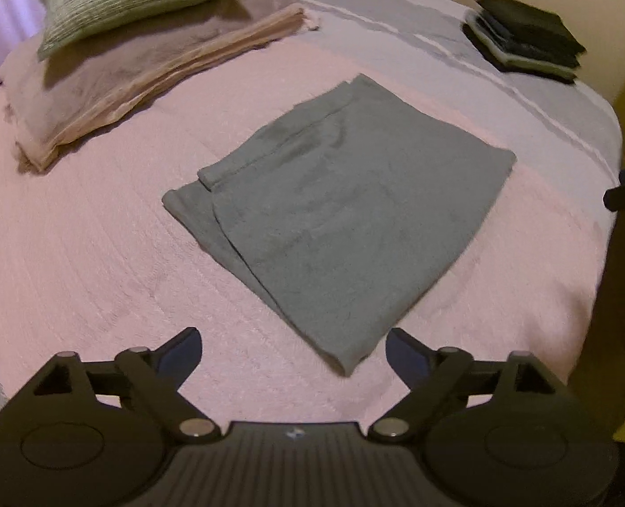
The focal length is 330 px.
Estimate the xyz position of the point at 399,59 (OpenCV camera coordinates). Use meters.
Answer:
(0.194, -0.434, 0.635)

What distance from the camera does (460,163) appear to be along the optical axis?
1.545 ft

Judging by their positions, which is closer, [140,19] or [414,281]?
[414,281]

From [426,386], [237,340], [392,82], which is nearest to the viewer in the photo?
[426,386]

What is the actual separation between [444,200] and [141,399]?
44.1 centimetres

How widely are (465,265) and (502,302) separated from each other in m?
0.067

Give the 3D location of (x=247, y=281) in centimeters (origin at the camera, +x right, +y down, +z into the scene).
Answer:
(-7.2, 3.1, 36.6)

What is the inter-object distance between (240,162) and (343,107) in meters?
0.207

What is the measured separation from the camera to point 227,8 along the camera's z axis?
0.554m

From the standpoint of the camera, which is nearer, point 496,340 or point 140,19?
point 496,340

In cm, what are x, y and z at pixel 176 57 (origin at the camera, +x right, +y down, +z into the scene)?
(-25.9, -38.5, 53.1)

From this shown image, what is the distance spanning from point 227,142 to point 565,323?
55.0 cm

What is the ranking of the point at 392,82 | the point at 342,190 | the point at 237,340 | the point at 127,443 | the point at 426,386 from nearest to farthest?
the point at 127,443 → the point at 426,386 → the point at 237,340 → the point at 342,190 → the point at 392,82

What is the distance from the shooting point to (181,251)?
0.383 metres

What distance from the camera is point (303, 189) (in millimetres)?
433

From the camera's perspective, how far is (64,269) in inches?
14.42

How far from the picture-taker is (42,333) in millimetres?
320

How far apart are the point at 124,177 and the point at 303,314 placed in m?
0.345

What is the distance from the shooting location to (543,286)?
14.58 inches

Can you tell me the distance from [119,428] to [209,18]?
0.736 metres

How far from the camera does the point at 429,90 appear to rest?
57.2 cm

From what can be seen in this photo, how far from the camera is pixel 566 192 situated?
0.462 meters

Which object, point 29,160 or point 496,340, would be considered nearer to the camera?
point 496,340
